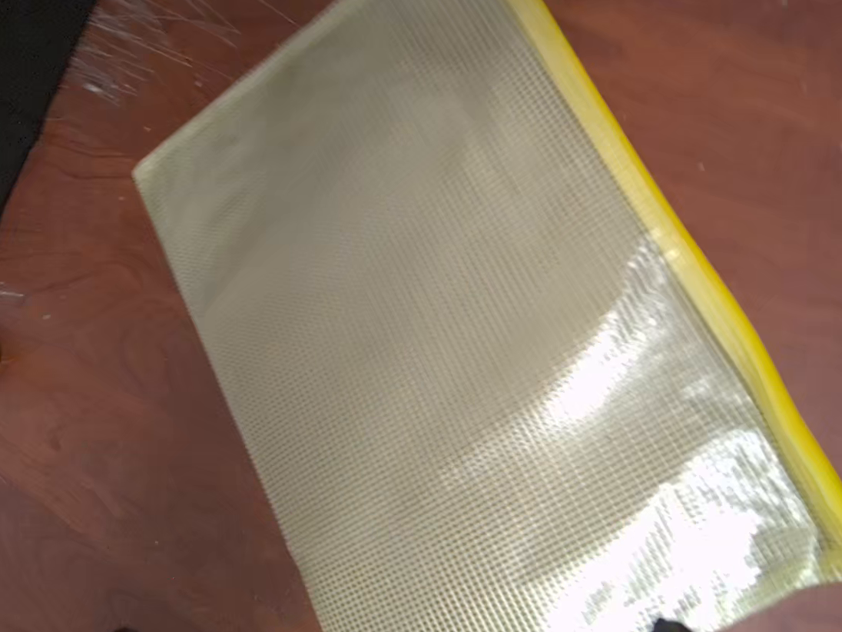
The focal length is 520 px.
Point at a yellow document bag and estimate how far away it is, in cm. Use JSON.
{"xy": [475, 354], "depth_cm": 25.7}
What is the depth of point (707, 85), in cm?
23.2
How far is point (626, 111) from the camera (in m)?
0.24
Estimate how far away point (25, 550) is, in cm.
34.1
